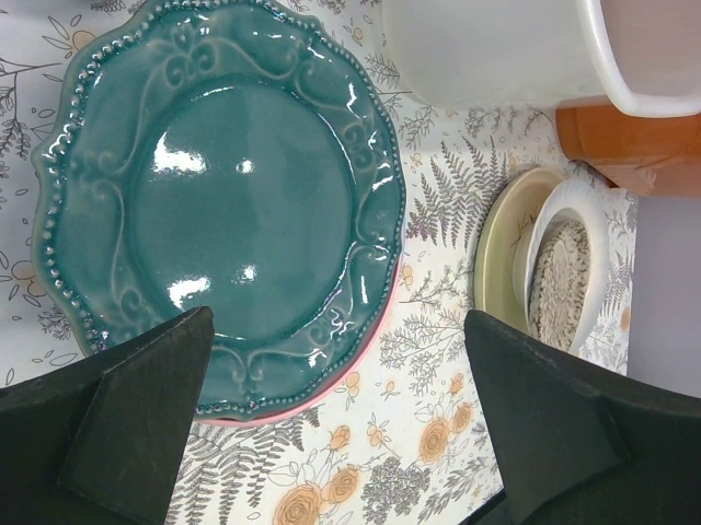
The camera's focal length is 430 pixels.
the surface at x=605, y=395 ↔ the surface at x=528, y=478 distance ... 3.6cm.
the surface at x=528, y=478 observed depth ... 9.9cm.
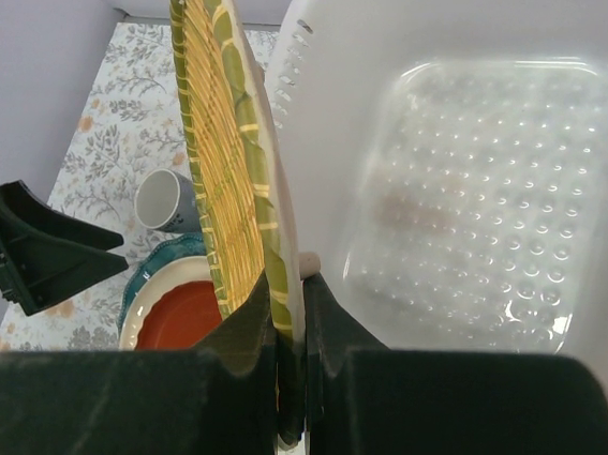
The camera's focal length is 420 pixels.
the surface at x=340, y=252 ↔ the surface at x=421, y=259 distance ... 7.9cm.
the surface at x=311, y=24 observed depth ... 34.0cm.
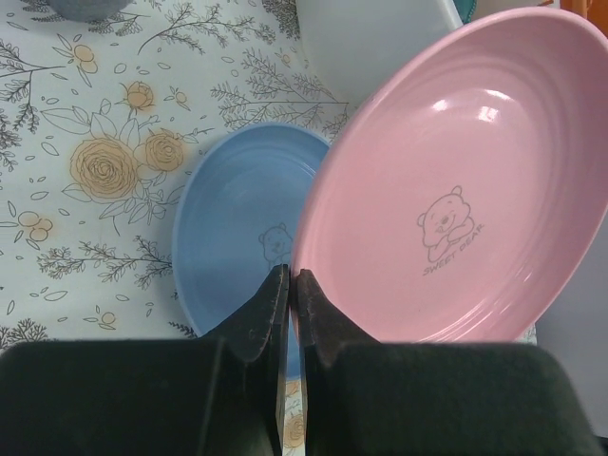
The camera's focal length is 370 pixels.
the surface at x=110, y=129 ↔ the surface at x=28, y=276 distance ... 10.0cm.
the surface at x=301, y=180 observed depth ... 33.2cm.
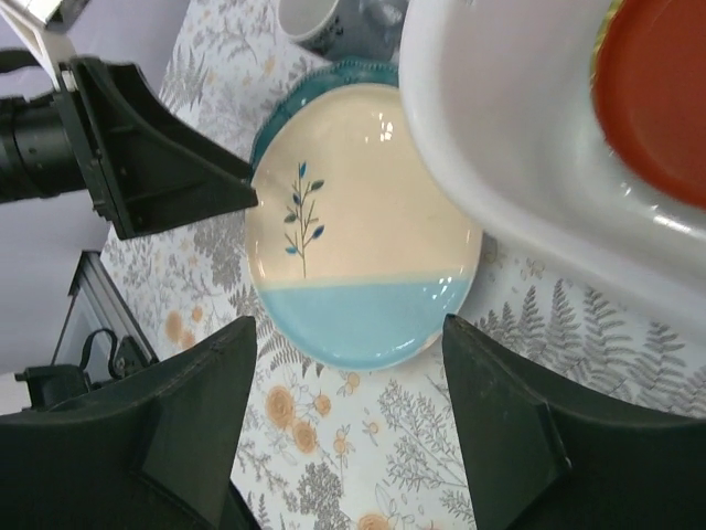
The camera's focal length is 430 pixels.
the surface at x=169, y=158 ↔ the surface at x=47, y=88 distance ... 47.5cm.
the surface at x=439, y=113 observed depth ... 17.9cm.
